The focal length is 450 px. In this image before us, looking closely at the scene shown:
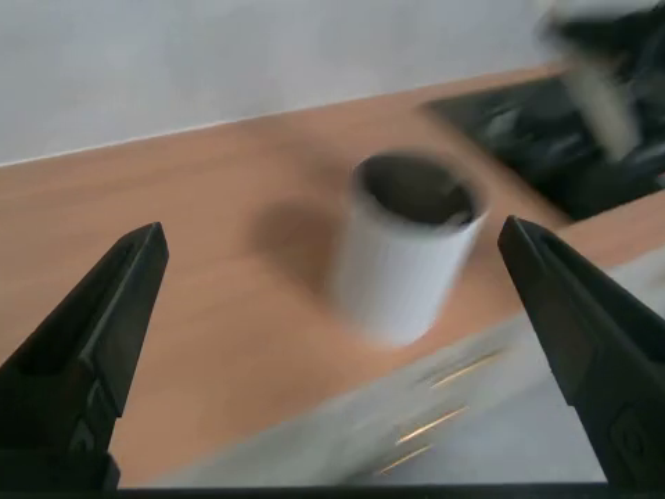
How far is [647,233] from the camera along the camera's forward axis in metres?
0.831

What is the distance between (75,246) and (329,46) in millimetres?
620

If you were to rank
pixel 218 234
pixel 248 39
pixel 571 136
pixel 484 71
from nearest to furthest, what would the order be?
pixel 218 234
pixel 248 39
pixel 571 136
pixel 484 71

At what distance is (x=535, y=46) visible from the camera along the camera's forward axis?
4.131ft

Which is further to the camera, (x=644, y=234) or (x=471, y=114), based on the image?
(x=471, y=114)

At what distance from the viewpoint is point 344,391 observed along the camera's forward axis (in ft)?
1.720

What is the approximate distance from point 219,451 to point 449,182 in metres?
0.383

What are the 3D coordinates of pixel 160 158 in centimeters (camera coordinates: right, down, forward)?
(-30.8, -16.1, 77.7)

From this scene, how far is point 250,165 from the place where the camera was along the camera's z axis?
2.608 feet

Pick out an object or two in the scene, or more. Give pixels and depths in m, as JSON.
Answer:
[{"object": "holder", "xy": [405, 243], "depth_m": 0.443}]

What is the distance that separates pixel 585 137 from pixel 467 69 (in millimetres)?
342

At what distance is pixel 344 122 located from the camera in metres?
0.937

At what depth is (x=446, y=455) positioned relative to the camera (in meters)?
1.274

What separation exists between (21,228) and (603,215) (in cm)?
97.1

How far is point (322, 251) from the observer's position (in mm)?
672

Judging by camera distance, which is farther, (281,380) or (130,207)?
(130,207)

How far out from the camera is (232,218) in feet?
2.285

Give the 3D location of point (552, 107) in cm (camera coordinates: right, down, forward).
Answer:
(52.5, -34.1, 111.3)
